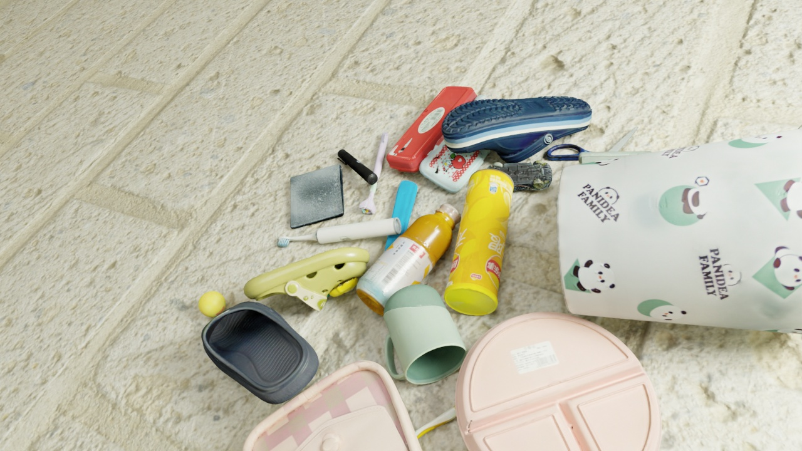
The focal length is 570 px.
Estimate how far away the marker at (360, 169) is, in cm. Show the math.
Edges: (338, 151), (376, 182)
Actual size across the line of sight: about 8.4 cm
Size in the image = sqrt((376 - 338)^2 + (182 - 151)^2) = 49 px
Depth = focal length * actual size / size in the image = 570 * 8.4 / 49 = 97.7 cm
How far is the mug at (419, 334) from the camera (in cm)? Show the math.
Edges: (421, 284), (421, 385)
Actual size across the line of sight: about 13.1 cm
Size in the image = 385 - 284 = 101 px
Depth = focal length * actual size / size in the image = 570 * 13.1 / 101 = 73.9 cm
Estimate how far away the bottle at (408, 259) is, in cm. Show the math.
Edges: (457, 209), (366, 304)
Actual size across the line of sight: about 19.0 cm
Size in the image = sqrt((457 - 366)^2 + (304 - 209)^2) = 132 px
Depth = focal length * actual size / size in the image = 570 * 19.0 / 132 = 82.0 cm
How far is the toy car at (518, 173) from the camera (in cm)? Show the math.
Edges: (488, 168), (550, 166)
Actual size across the line of sight: about 9.6 cm
Size in the image = sqrt((550 - 488)^2 + (168 - 166)^2) = 62 px
Depth = focal length * actual size / size in the image = 570 * 9.6 / 62 = 88.3 cm
